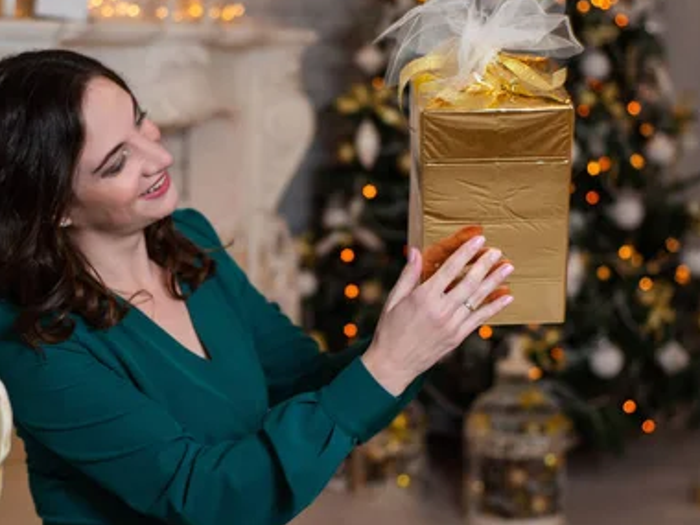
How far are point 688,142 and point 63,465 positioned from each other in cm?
283

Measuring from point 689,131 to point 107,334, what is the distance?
280 centimetres

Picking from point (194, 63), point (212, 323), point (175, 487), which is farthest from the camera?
point (194, 63)

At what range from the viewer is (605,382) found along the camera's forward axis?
3837mm

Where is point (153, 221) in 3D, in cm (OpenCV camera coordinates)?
(-25, -5, 171)

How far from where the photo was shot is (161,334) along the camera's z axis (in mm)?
1668

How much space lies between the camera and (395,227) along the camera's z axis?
393 centimetres

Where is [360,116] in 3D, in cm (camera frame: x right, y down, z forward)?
(3, -42, 394)

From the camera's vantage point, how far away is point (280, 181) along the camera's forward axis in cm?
399

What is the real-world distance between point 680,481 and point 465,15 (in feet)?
8.87

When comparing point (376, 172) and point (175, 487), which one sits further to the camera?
point (376, 172)

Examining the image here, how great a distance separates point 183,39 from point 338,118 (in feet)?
3.99

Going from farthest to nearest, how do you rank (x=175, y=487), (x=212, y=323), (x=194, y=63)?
1. (x=194, y=63)
2. (x=212, y=323)
3. (x=175, y=487)

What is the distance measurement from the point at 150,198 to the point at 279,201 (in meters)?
2.80

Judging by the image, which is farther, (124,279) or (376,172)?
(376,172)

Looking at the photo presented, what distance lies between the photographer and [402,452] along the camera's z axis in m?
3.82

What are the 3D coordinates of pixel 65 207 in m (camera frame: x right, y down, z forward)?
(-0.34, -0.07, 1.60)

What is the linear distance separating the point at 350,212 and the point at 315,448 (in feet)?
8.12

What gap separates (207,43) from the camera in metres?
3.50

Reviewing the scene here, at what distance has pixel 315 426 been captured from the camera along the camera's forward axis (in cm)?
153

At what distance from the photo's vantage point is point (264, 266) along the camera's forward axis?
13.1 ft

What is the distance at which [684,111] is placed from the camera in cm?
398

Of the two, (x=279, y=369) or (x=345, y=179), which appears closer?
(x=279, y=369)
